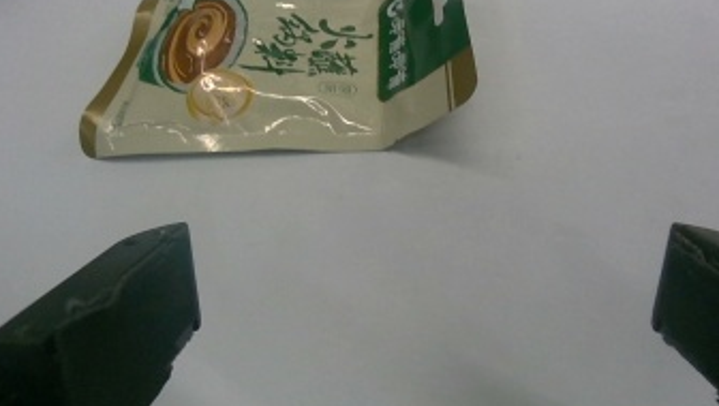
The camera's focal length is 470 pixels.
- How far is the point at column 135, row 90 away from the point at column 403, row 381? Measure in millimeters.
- Looks like 176 millimeters.
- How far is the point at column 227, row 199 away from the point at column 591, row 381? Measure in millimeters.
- Looks like 150 millimeters.
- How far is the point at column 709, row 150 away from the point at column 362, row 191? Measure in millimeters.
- Looks like 145 millimeters.
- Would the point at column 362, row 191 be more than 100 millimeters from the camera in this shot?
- Yes
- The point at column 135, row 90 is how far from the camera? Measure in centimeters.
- It's roughly 22 centimeters from the lens.
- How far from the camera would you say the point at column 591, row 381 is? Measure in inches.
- Around 6 inches.
